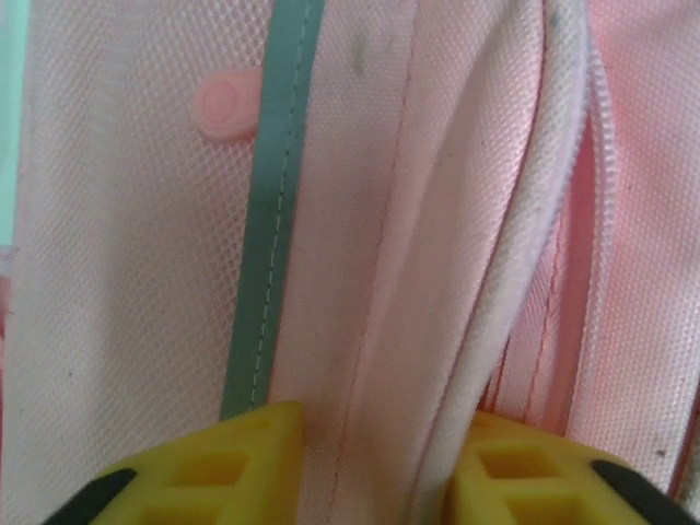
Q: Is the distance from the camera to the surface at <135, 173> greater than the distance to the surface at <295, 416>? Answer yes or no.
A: Yes.
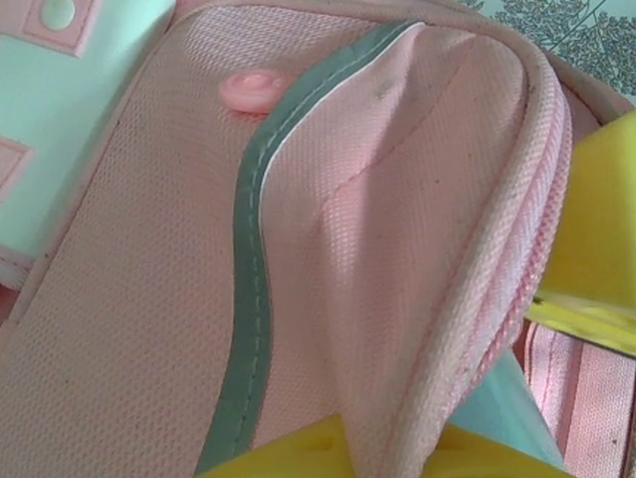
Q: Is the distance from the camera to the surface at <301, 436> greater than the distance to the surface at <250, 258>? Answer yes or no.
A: No.
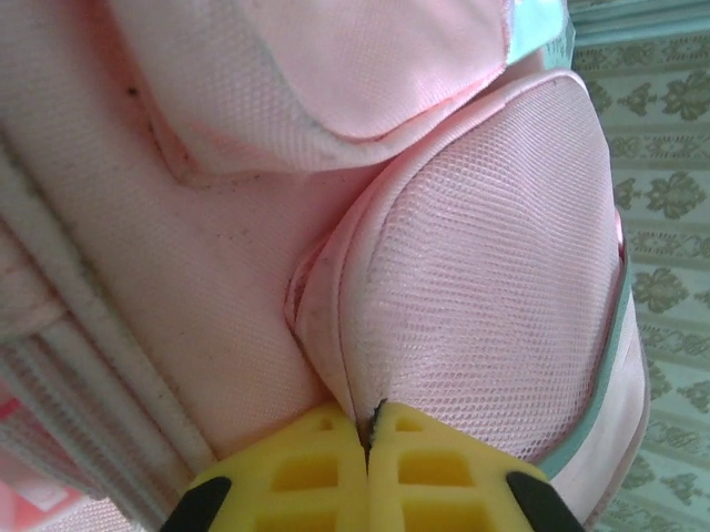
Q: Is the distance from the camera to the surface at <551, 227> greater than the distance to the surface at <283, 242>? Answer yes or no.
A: Yes.
